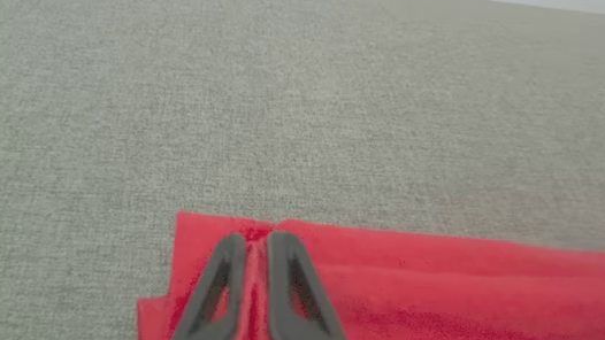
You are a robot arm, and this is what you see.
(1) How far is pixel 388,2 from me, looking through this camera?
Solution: Approx. 0.376 m
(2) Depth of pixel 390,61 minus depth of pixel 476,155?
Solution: Approx. 0.055 m
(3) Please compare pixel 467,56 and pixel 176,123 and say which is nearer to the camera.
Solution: Pixel 176,123
